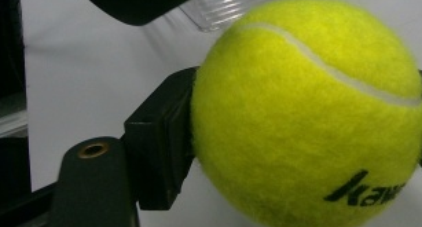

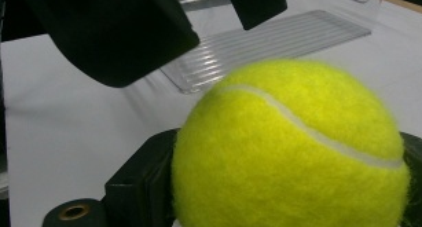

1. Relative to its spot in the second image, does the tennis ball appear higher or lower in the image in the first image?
higher
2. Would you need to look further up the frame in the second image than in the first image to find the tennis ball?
no
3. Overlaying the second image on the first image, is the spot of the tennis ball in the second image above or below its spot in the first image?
below
